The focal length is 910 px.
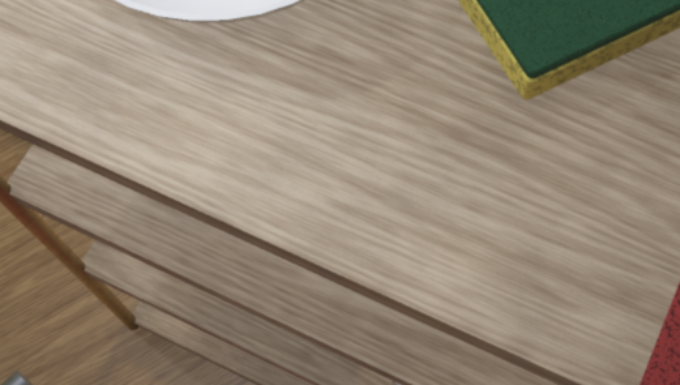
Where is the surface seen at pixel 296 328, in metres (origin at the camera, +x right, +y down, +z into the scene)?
(-0.025, 0.080, 0.534)

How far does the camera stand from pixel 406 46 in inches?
17.10

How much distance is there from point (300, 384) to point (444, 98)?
0.459 m

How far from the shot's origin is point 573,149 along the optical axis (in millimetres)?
408

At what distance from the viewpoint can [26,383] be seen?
82.4 cm

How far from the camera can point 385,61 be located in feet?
1.416

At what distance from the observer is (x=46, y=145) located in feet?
1.416

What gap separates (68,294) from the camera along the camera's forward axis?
2.895 ft

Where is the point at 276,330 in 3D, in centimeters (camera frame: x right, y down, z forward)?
(-4.8, 10.5, 68.7)

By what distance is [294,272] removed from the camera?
548mm

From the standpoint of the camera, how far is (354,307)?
0.537m

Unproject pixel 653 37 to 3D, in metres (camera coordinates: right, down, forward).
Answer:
(0.145, -0.072, 0.422)

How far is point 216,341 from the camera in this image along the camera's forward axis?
2.753ft
